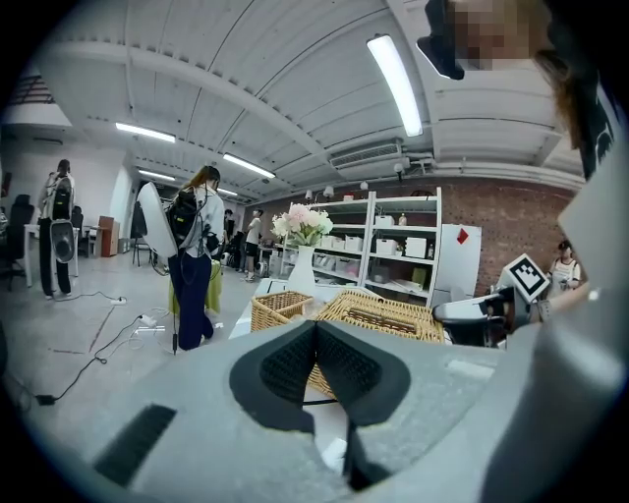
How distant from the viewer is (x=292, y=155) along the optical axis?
2.972 metres

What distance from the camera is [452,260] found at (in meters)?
1.469

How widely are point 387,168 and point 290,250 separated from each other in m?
2.624

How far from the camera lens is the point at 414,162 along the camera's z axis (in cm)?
201.7

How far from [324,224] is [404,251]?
2.081 meters

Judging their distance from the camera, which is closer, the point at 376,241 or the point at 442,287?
the point at 442,287

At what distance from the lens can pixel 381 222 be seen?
2.170m

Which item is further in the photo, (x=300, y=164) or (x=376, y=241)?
(x=300, y=164)

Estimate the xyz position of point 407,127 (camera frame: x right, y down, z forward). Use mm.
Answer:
(1077, -1407, 1283)

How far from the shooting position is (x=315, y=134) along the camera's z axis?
2226mm

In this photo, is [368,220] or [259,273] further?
[259,273]

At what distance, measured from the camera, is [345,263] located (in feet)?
8.145

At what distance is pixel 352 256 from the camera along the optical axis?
8.987 feet

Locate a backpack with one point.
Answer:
[183,212]

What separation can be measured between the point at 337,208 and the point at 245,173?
2.959 m

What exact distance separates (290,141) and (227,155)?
1.268 metres

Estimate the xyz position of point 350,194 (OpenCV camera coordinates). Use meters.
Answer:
(0.685, -1.040, 2.750)

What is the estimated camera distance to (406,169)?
2.347 m
